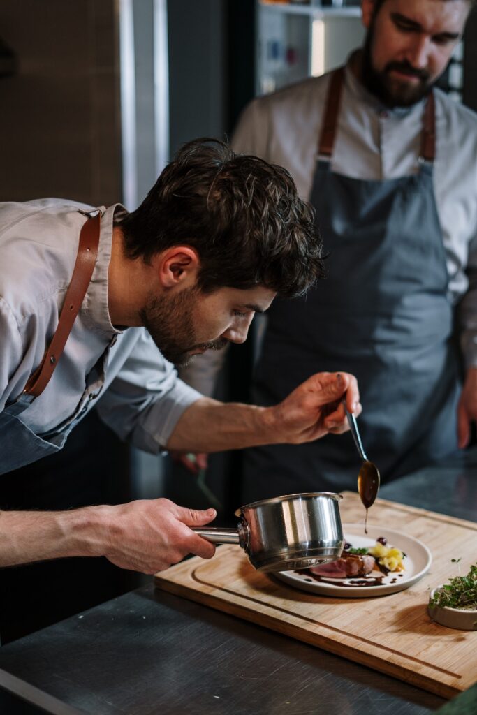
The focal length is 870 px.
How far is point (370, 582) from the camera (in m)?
1.455
